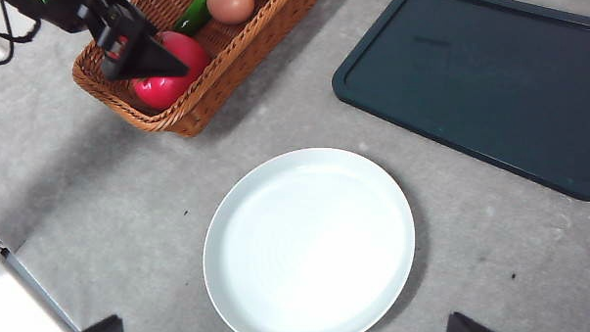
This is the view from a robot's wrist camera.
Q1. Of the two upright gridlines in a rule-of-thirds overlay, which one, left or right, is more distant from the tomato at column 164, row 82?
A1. right

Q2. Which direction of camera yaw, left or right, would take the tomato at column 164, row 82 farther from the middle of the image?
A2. right

